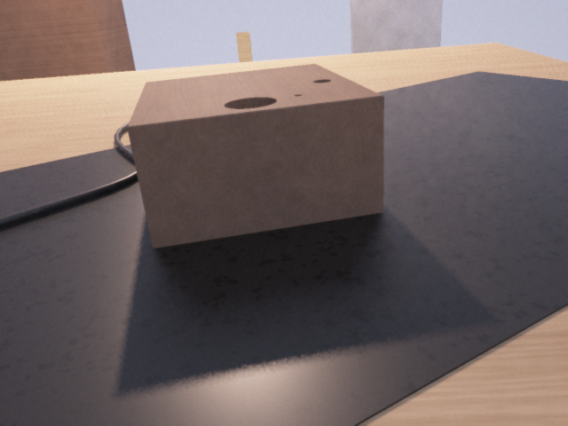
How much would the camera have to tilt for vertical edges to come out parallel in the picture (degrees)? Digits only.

24

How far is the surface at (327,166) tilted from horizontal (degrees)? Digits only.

90

